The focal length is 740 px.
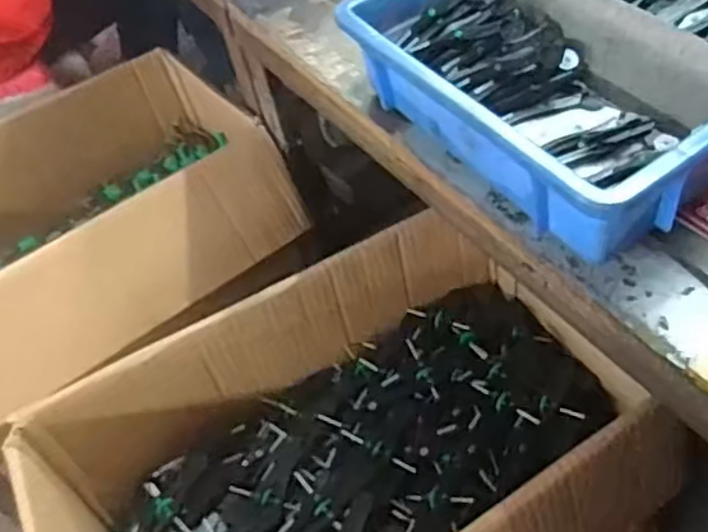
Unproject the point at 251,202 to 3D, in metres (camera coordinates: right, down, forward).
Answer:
(-0.109, -0.074, 0.843)

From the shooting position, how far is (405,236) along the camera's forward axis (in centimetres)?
70.5

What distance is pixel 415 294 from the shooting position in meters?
0.773

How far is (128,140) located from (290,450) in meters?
0.566

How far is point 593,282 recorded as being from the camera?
1.480 ft

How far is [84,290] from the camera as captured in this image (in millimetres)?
806

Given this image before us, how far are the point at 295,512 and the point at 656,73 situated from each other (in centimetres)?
44.8

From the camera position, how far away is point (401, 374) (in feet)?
2.302

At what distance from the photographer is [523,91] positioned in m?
0.544

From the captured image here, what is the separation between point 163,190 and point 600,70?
0.479m

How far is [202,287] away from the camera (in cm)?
83.9

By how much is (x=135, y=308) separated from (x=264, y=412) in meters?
0.199

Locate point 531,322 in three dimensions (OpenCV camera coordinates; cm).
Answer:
(18.4, 5.6, 74.5)

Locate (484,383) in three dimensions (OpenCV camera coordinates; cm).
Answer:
(12.1, 10.5, 67.1)

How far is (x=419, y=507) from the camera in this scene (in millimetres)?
617

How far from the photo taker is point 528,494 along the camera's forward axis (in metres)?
0.514
